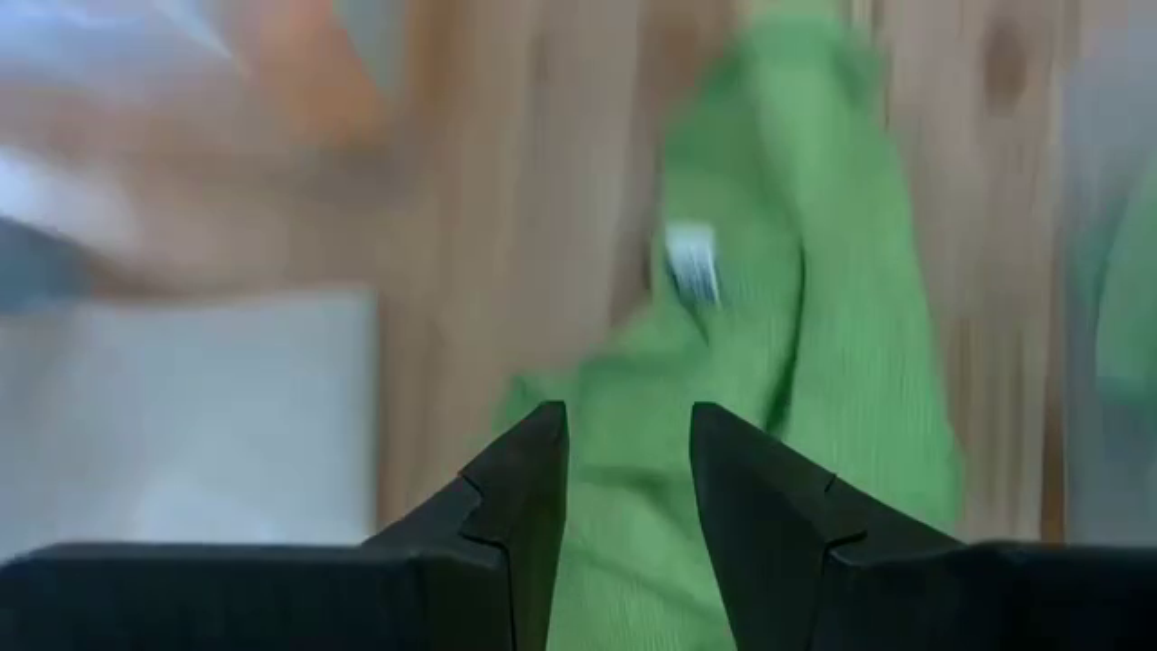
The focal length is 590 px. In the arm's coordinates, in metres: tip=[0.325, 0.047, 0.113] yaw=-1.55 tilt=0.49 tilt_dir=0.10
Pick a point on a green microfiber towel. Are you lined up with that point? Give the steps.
Green microfiber towel: at (798, 346)
Where the gripper would land: (623, 423)
Offset right in the picture ≈ 0.052 m
Offset up in the picture ≈ 0.023 m
Picture right, in the arm's axes = (cos(yaw), sin(yaw)) = (cos(-1.55), sin(-1.55)) = (0.021, -1.000)
Picture up, in the arm's axes = (-sin(yaw), cos(yaw)) = (1.000, 0.021)
Move = offset right × picture right + offset up × picture up = 0.052 × (0.021, -1.000) + 0.023 × (1.000, 0.021) = (0.024, -0.052) m
Target = tip + move = (0.325, 0.047) + (0.024, -0.052) = (0.349, -0.005) m
Distance to move = √(0.024² + (-0.052)²) = 0.057 m
Lined up (within 0.02 m)? 0.057 ≥ 0.02, so no
